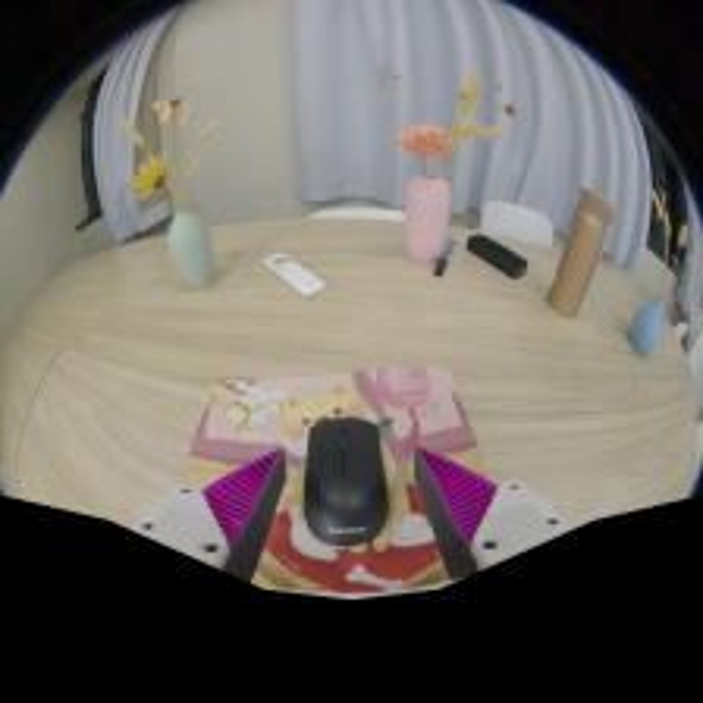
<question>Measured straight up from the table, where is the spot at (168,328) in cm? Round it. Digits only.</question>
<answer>0</answer>
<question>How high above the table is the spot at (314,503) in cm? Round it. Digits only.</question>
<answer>3</answer>
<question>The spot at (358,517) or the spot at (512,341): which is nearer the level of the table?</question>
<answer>spot at (512,341)</answer>
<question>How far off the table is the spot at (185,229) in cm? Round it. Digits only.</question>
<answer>11</answer>
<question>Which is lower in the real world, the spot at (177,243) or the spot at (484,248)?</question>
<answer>spot at (484,248)</answer>
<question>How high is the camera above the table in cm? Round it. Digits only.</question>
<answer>22</answer>
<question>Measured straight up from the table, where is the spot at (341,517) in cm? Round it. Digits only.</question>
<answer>3</answer>
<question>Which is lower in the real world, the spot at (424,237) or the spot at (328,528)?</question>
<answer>spot at (328,528)</answer>
